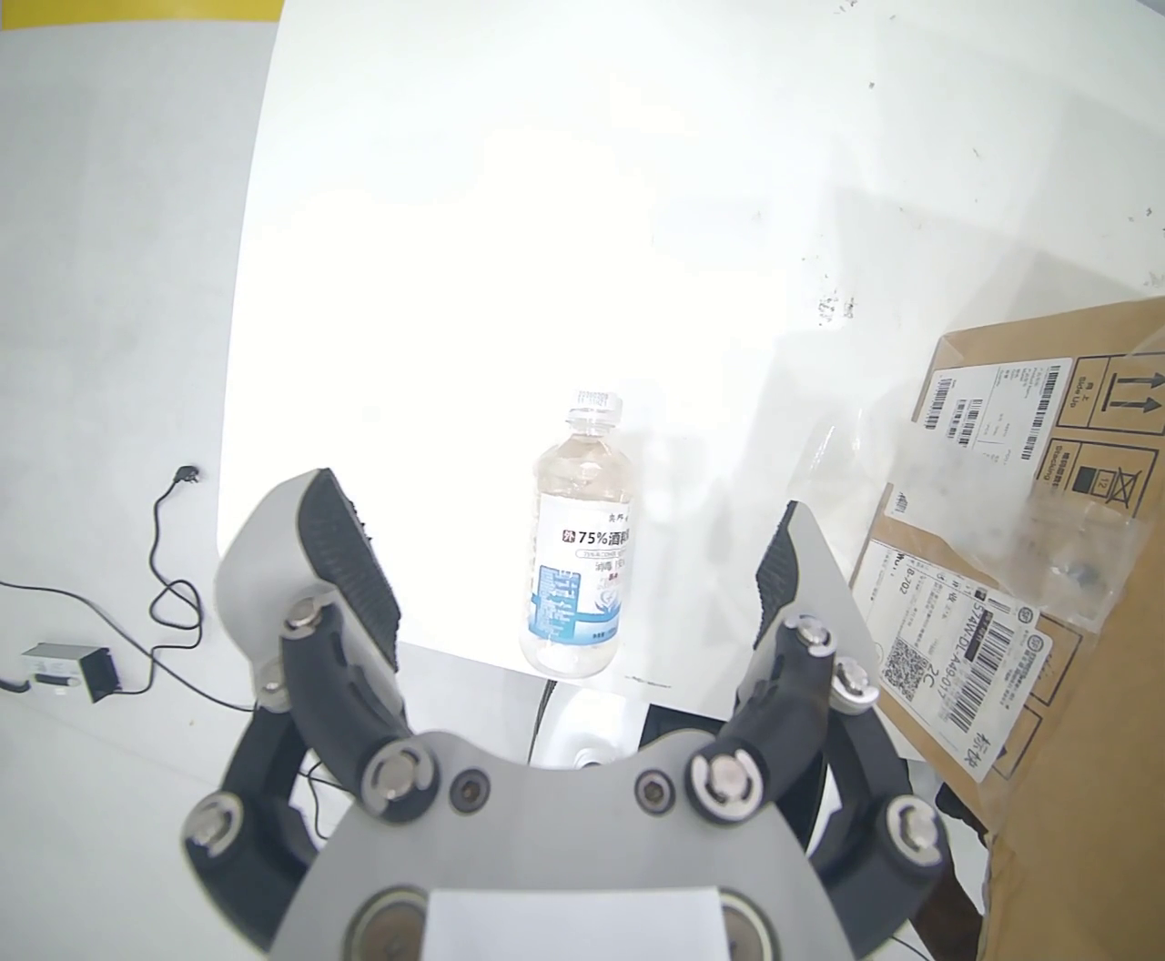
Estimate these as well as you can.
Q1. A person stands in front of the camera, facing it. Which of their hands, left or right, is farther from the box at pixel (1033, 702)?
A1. Right.

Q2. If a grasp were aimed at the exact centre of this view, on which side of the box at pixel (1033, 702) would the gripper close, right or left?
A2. Left.

